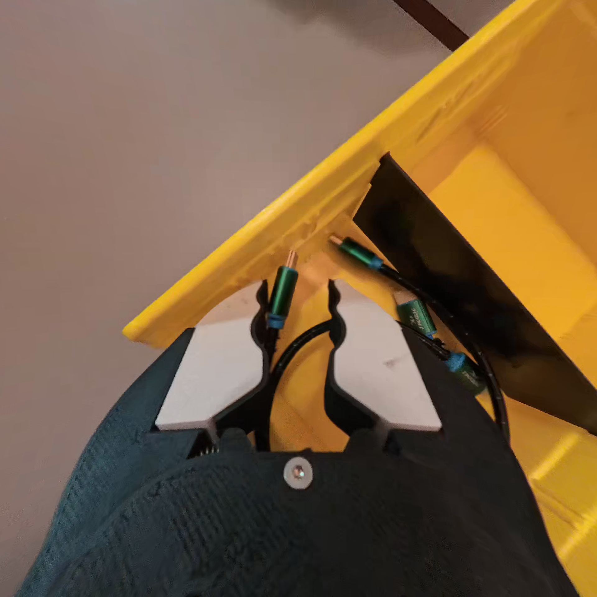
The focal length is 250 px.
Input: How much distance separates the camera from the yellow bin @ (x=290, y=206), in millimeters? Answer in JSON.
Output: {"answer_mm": 98}
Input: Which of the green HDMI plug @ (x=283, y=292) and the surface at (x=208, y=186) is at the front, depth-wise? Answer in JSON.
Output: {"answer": "green HDMI plug @ (x=283, y=292)"}
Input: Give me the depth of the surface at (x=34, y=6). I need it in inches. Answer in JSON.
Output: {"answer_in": 7.8}
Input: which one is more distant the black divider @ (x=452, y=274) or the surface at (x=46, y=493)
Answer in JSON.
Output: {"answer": "surface at (x=46, y=493)"}
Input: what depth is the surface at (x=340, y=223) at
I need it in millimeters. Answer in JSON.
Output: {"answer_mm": 178}
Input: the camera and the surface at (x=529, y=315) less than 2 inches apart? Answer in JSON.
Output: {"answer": false}
